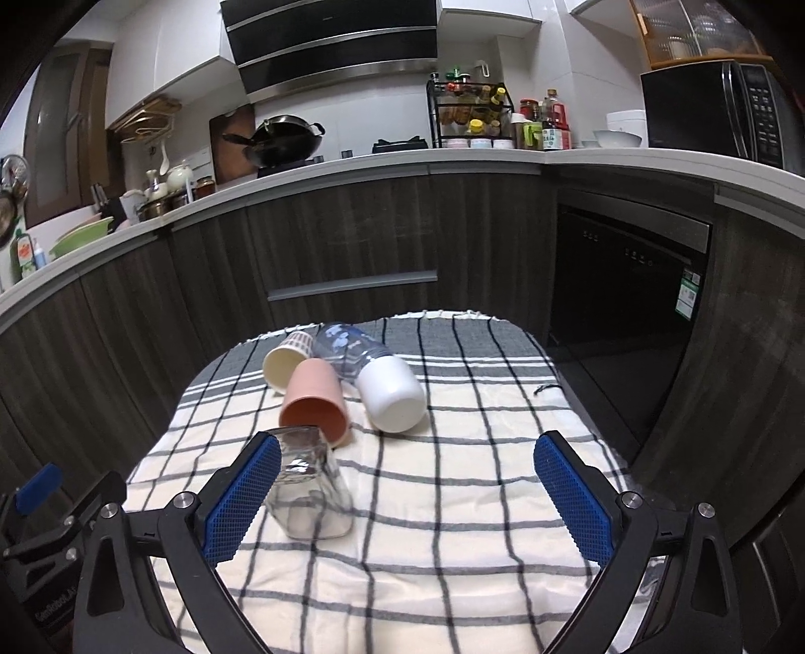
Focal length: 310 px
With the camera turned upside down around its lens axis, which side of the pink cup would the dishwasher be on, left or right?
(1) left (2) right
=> 1
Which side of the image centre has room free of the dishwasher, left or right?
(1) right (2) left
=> 2
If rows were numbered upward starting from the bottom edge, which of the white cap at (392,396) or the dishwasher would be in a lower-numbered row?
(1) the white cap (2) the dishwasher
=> 1
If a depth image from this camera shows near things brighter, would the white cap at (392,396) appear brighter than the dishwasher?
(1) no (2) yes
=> 2
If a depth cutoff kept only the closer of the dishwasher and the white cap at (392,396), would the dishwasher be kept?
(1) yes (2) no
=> 2
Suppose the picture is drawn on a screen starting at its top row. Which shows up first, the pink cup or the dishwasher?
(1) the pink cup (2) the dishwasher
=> 2
